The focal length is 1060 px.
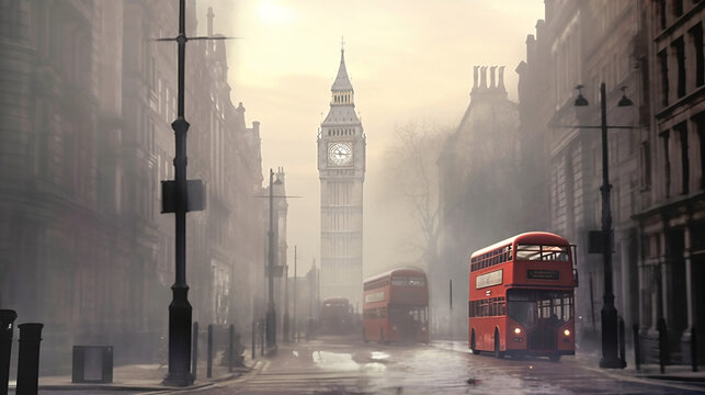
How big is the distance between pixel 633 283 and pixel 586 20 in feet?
47.3

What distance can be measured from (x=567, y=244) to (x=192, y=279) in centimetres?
3687

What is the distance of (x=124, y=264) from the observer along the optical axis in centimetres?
4241

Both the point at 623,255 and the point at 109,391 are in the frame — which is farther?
the point at 623,255

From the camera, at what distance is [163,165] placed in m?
55.2

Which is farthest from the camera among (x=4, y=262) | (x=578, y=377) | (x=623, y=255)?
(x=623, y=255)

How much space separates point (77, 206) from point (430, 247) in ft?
134

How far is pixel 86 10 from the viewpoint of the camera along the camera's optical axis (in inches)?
1419

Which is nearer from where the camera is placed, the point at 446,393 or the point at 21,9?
the point at 446,393

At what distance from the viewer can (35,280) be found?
30.5 m

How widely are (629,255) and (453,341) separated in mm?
20213

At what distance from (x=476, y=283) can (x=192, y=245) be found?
33149 mm

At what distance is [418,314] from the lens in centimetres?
5203

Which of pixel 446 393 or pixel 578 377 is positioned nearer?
pixel 446 393

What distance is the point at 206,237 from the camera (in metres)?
75.1

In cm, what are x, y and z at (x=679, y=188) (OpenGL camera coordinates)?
(1151, 33, -3738)

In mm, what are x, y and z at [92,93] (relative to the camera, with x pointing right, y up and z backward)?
(-9037, 3603, -36906)

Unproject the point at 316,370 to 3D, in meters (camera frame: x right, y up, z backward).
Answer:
(-1.00, -4.76, -29.28)

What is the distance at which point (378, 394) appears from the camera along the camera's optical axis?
1952 centimetres

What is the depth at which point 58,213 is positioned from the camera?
1256 inches

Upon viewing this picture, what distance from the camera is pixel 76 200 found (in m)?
34.1

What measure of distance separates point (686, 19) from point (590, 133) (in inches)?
633

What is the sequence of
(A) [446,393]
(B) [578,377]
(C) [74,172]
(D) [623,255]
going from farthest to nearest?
1. (D) [623,255]
2. (C) [74,172]
3. (B) [578,377]
4. (A) [446,393]
